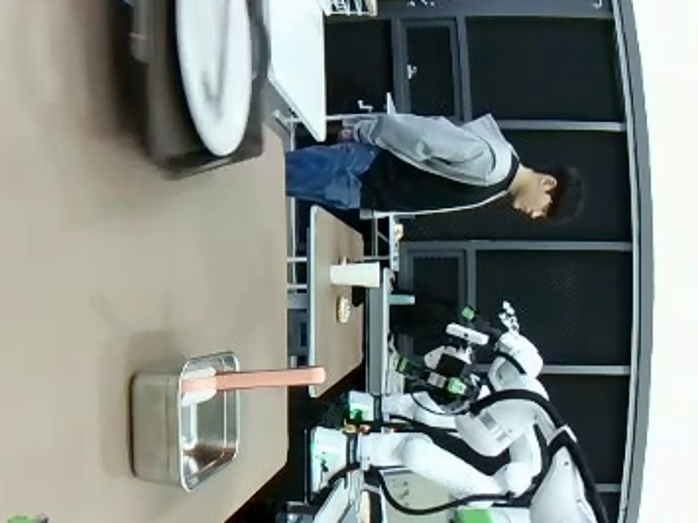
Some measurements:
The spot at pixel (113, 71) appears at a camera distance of 2.0 feet.
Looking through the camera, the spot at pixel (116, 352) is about 2.0 feet away.
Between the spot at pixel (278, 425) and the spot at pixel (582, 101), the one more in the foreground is the spot at pixel (278, 425).
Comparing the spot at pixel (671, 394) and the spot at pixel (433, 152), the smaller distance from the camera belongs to the spot at pixel (433, 152).
